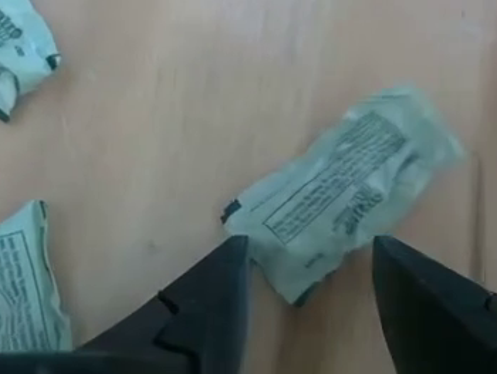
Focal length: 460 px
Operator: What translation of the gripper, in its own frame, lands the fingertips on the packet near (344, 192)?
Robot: Right 0.6 centimeters, up 1.5 centimeters, forward 0.7 centimeters
